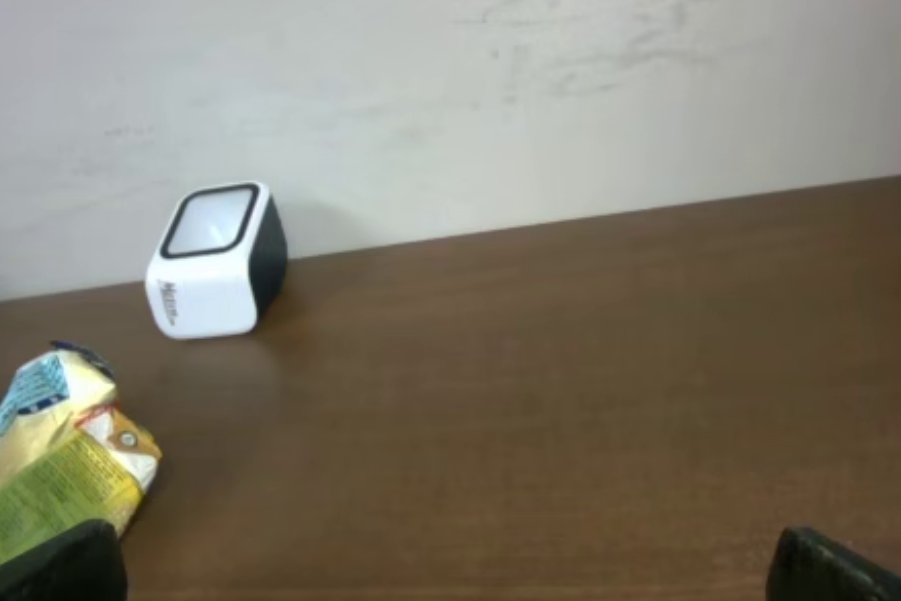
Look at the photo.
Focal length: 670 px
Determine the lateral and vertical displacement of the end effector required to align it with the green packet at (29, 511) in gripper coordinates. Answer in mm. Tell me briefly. You'd move 195 millimetres left and 142 millimetres down.
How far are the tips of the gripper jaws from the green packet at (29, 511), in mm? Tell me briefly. Roughly 295 millimetres.
